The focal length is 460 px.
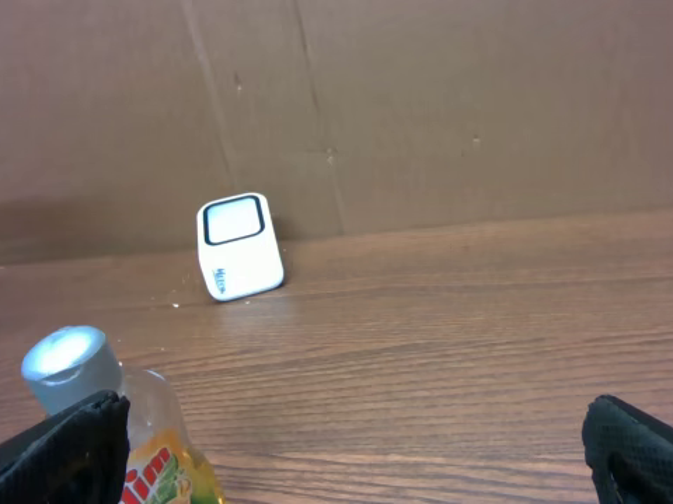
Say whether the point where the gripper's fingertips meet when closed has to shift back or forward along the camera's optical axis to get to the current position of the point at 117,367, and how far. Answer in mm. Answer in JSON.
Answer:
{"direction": "forward", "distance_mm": 109}

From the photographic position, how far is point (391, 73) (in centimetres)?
55.3

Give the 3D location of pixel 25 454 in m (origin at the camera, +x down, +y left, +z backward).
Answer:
(0.030, 0.046, -0.071)

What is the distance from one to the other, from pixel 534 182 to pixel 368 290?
0.266m

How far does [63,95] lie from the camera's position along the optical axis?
2.194 feet

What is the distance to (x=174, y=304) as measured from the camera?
1.865 feet

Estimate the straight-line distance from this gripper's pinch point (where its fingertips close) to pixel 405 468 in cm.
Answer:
23.0

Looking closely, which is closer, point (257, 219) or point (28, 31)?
point (257, 219)

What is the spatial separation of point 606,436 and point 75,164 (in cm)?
79.4

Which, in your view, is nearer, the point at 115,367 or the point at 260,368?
the point at 115,367

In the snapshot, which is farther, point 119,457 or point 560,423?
point 560,423

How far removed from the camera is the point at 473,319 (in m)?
0.423

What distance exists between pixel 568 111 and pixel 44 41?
693 millimetres

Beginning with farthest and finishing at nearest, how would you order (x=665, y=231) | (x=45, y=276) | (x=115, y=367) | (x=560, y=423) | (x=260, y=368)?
1. (x=45, y=276)
2. (x=665, y=231)
3. (x=260, y=368)
4. (x=560, y=423)
5. (x=115, y=367)

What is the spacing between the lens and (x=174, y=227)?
0.727 meters

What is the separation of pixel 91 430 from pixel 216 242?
470mm

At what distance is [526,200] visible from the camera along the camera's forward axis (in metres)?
0.585

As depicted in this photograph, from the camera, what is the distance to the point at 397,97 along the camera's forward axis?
22.19 inches

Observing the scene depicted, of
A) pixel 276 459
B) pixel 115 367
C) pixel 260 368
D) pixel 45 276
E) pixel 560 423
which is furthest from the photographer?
pixel 45 276

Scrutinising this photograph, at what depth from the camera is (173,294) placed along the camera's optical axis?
594 mm

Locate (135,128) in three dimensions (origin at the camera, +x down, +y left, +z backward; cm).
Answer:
(-17.7, 28.5, -66.5)

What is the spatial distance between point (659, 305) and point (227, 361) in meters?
0.399

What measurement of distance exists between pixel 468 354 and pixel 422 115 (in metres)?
0.321

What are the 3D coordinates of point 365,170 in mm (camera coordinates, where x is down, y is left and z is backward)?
(-111, -40, -616)

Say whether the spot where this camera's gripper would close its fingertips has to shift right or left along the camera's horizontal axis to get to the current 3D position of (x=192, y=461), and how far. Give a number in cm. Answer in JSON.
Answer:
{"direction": "left", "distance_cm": 8.1}

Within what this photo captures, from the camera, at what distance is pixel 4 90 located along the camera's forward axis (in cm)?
68.6

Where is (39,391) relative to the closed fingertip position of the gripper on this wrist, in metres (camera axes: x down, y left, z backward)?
(0.020, 0.123, -0.091)
